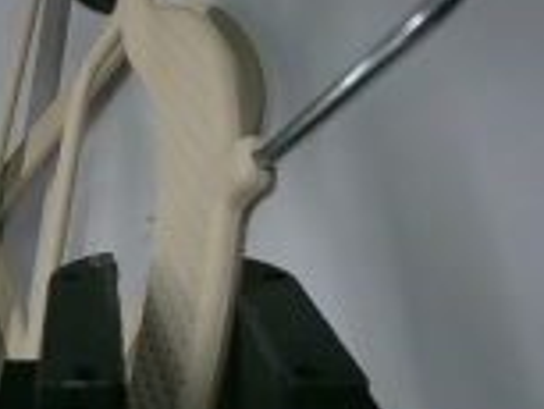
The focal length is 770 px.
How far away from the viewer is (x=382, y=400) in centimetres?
16.2

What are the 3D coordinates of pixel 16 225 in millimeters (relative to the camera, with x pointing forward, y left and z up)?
(223, 77, -6)

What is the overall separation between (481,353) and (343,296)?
3.1 centimetres

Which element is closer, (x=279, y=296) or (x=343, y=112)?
(x=279, y=296)

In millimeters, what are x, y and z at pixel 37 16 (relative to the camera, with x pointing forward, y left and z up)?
(268, 83, 67)

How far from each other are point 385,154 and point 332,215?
20 millimetres

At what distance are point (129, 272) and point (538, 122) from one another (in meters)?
0.102

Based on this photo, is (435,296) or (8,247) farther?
(8,247)

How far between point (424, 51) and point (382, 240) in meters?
0.057

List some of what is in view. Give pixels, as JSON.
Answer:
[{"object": "metal hook", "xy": [400, 37]}]

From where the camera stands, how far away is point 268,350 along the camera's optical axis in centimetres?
8.2

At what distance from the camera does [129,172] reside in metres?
0.220

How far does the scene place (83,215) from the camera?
217mm

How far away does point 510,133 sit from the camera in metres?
0.191

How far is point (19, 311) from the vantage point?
0.201 metres

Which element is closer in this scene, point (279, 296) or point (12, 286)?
point (279, 296)

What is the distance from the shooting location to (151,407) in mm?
91

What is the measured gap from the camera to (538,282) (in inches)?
6.63
